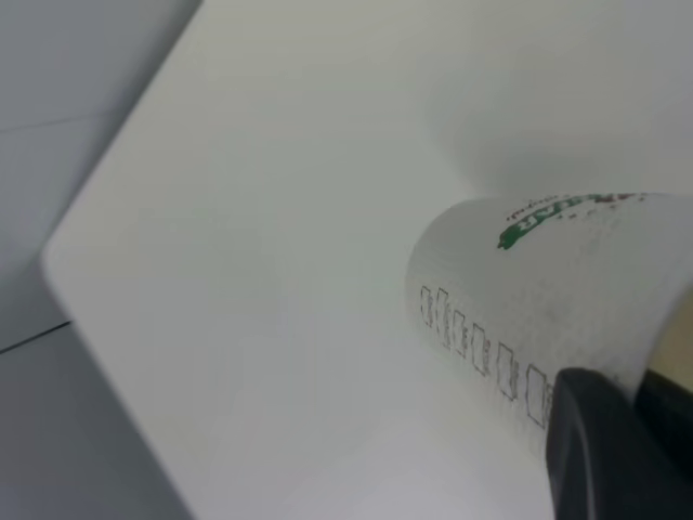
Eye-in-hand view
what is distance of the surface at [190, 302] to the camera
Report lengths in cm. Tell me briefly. From the viewpoint of this photo, the surface at [190, 302] is 53.1 cm away.
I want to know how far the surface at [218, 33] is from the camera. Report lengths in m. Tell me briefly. From the viewpoint of this photo, the surface at [218, 33] is 0.434 m away.
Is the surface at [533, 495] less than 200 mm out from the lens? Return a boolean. false
